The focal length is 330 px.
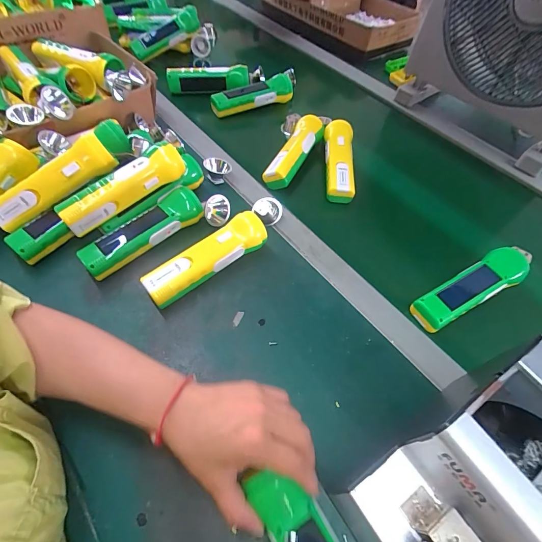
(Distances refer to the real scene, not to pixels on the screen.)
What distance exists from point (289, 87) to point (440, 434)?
66.1cm

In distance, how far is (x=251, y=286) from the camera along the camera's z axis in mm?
422

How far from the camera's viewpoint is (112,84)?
0.50 meters

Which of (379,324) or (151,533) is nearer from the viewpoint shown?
(151,533)

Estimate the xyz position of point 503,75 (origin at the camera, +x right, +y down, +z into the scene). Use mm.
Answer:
(410, -345, 580)

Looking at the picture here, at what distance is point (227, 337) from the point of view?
0.38 meters

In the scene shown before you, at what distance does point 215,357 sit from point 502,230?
2.288 feet

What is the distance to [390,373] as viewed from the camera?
369 mm

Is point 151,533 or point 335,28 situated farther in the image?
point 335,28

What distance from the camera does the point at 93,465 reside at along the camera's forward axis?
30.6 centimetres

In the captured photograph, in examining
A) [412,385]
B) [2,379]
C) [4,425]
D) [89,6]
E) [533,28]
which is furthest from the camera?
[89,6]

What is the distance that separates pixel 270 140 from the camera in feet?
2.35

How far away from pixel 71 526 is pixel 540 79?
869 millimetres

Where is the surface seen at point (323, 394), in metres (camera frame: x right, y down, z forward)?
(0.057, 0.133, 0.353)

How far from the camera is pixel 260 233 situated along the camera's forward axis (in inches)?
16.85

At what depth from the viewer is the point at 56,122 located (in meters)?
0.47

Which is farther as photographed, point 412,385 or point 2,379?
point 412,385

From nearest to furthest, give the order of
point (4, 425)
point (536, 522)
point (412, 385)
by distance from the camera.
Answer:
point (536, 522), point (4, 425), point (412, 385)

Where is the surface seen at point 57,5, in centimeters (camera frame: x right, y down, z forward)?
(-38.5, -47.9, 59.3)

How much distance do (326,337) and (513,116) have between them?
59.6 centimetres

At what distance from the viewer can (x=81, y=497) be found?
0.954 ft

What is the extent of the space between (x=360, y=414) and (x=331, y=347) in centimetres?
7.6

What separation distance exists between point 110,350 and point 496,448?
0.29 metres
